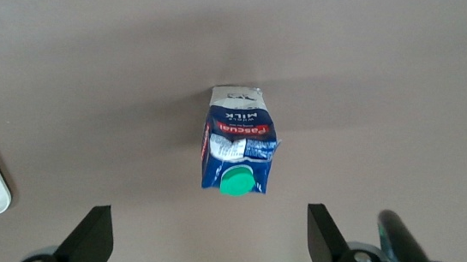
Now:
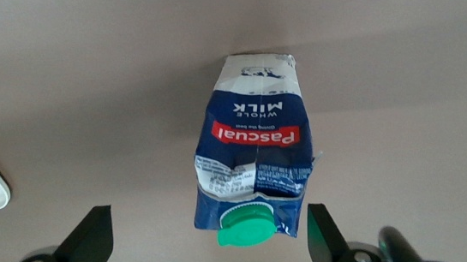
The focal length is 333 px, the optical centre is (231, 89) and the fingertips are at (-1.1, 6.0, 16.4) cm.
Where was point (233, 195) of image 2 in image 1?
[231, 158]
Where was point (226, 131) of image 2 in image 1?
[224, 126]
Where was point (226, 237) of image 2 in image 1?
[226, 186]
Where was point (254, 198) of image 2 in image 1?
[244, 160]
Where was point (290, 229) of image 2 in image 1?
[262, 187]
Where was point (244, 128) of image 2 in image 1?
[234, 126]
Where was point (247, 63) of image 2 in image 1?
[230, 91]
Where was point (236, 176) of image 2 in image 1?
[234, 145]
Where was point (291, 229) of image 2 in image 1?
[263, 186]
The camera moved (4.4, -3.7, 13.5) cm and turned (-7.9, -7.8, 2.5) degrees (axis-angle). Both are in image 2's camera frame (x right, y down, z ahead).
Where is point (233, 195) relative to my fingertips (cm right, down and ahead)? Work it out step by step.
Match in image 1: (231, 158)
Lens distortion: small
Corrected for the turn = (231, 158) rotated by (7.9, 7.8, -2.5) degrees = (278, 110)
Parallax in y = 110 - 195 = -85 px
Pixels from centre = 110 - 89 = 21 px
Depth = (focal length * move down - pixels from centre * move ahead) / parallax = (333 * (-3.7) - 21 * 13.5) / (-85) = (-1232.1 - 283.5) / (-85) = -1515.6 / (-85) = 17.8 cm
Right of the camera = (x - centre x) * depth / focal length = (233 - 231) * 17.8 / 333 = 0.1 cm
Down from the camera = (y - centre y) * depth / focal length = (195 - 89) * 17.8 / 333 = 5.7 cm
From the fingertips = (right, down, depth) - fingertips = (0.1, 5.7, 17.8) - (-1.1, 6.0, 16.4) = (1.2, -0.3, 1.4) cm
Is that point where the fingertips would close? maybe
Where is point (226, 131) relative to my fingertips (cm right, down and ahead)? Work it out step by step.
Match in image 1: (224, 126)
Lens distortion: small
Corrected for the turn = (224, 126) rotated by (7.9, 7.8, -2.5) degrees = (270, 79)
Parallax in y = 79 - 131 = -52 px
Pixels from centre = 79 - 89 = -10 px
Depth = (focal length * move down - pixels from centre * move ahead) / parallax = (333 * (-3.7) - (-10) * 13.5) / (-52) = (-1232.1 - (-135)) / (-52) = -1097.1 / (-52) = 21.1 cm
Right of the camera = (x - centre x) * depth / focal length = (226 - 231) * 21.1 / 333 = -0.3 cm
Down from the camera = (y - centre y) * depth / focal length = (131 - 89) * 21.1 / 333 = 2.7 cm
From the fingertips = (right, down, depth) - fingertips = (-0.3, 2.7, 21.1) - (-1.1, 6.0, 16.4) = (0.8, -3.3, 4.7) cm
Is that point where the fingertips would close? no
